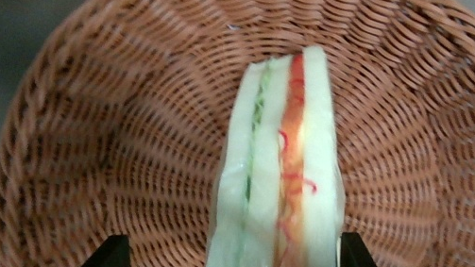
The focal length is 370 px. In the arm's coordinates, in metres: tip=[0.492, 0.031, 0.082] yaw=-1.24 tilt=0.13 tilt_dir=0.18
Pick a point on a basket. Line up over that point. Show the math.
Basket: at (111, 141)
Spot straight below the gripper: (261, 229)
Offset right in the image ≈ -0.097 m
Offset up in the image ≈ 0.038 m
Image right, in the arm's axes = (cos(yaw), sin(yaw)) = (cos(-1.24), sin(-1.24)) = (0.325, -0.946)
Image up, in the arm's axes = (-sin(yaw), cos(yaw)) = (0.946, 0.325)
Move = offset right · image right + offset up · image up = -0.097 · (0.325, -0.946) + 0.038 · (0.946, 0.325) = (0.004, 0.104) m
New position = tip + move = (0.492, 0.031) + (0.004, 0.104) = (0.496, 0.135) m
Distance to move = √(0.004² + 0.104²) = 0.104 m
Lined up already (within 0.02 m)? 0.104 ≥ 0.02, so no
